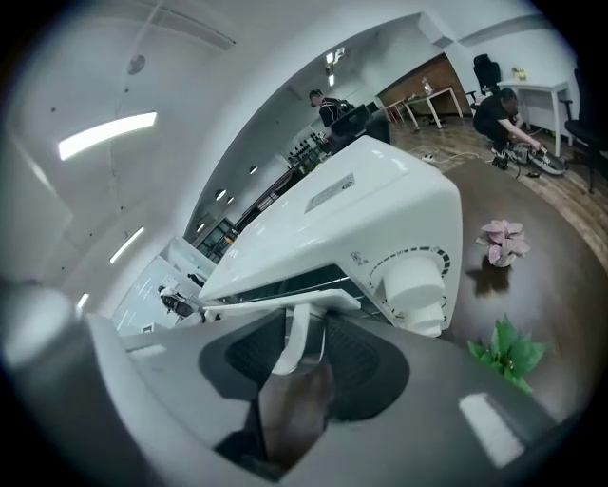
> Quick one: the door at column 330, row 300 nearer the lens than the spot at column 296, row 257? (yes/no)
yes
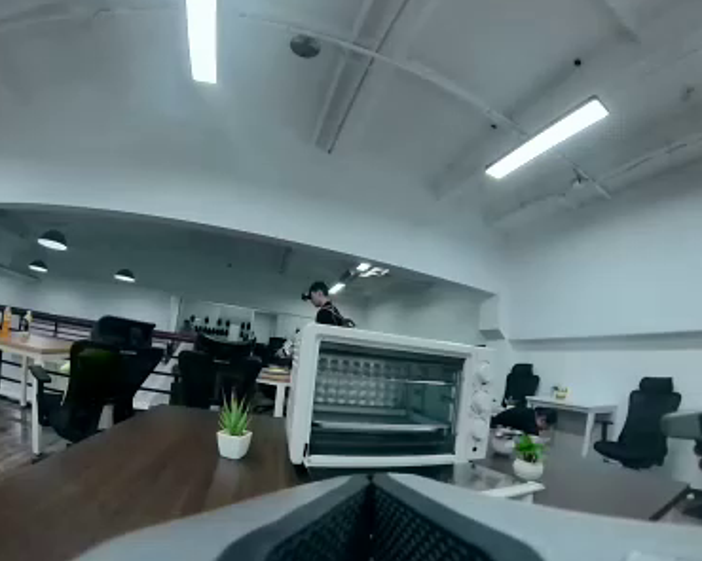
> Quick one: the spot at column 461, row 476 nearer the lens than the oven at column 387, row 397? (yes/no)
yes
